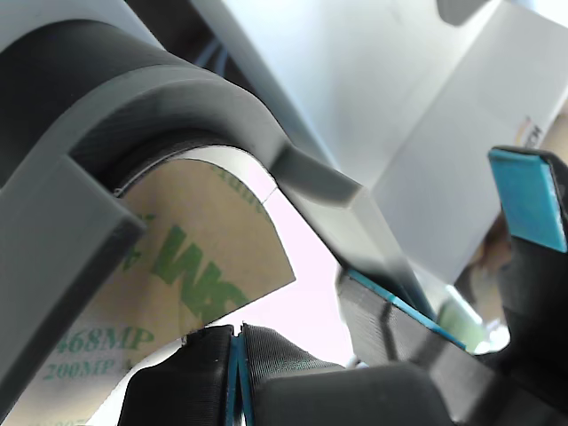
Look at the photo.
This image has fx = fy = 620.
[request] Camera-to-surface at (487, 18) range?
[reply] approx. 363 mm
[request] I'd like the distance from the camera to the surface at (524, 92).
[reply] approx. 335 mm
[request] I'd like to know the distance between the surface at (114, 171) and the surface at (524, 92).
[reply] approx. 297 mm
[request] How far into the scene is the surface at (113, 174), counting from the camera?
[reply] approx. 101 mm
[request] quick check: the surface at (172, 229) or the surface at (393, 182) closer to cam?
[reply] the surface at (172, 229)
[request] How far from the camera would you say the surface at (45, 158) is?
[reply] approx. 95 mm
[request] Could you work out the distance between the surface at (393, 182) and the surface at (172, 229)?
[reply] approx. 255 mm
